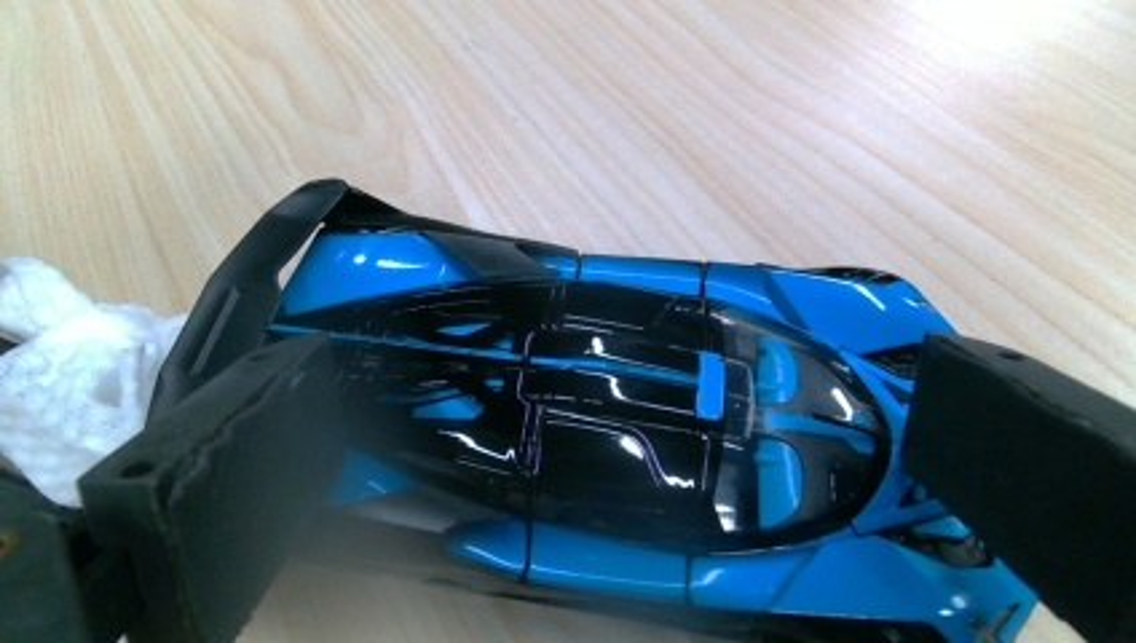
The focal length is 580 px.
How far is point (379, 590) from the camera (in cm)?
10.8
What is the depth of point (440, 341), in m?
0.100
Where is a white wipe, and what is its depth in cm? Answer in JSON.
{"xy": [81, 368], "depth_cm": 8.7}
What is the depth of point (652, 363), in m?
0.092
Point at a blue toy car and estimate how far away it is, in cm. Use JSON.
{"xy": [628, 416], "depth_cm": 8.8}
